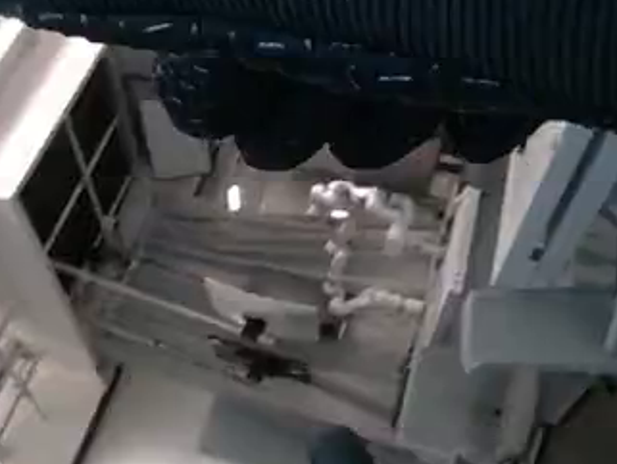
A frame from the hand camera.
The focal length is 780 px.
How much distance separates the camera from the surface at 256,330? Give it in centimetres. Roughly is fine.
Measured from the camera, the surface at 256,330 is 359 centimetres away.
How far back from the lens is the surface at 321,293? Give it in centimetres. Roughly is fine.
From the lens, the surface at 321,293 is about 433 centimetres away.
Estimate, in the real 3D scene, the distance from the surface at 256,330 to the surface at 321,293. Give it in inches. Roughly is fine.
The Euclidean distance from the surface at 256,330 to the surface at 321,293 measures 32 inches.
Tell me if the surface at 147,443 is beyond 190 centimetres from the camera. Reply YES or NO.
YES
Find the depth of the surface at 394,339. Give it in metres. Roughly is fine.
In this image, the depth of the surface at 394,339 is roughly 4.23 metres.
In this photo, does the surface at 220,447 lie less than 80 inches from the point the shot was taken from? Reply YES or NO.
NO
